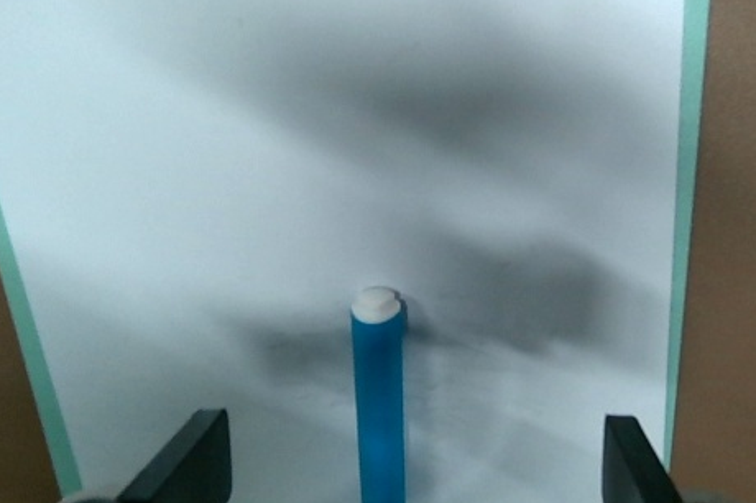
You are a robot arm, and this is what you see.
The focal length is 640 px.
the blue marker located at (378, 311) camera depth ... 19.8 cm.
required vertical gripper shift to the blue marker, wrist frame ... Up: 2.0 cm.
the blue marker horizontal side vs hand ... Left.
